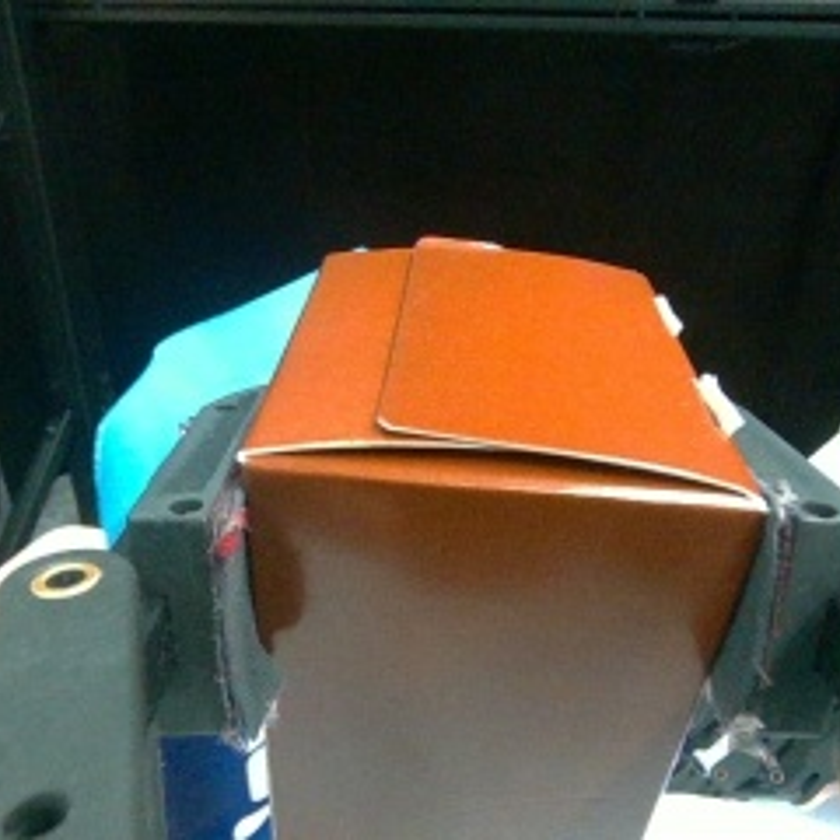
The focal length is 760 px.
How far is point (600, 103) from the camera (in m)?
0.983
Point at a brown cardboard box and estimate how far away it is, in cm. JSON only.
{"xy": [505, 502], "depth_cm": 7.7}
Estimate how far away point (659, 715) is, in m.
0.090
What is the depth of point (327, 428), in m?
0.081
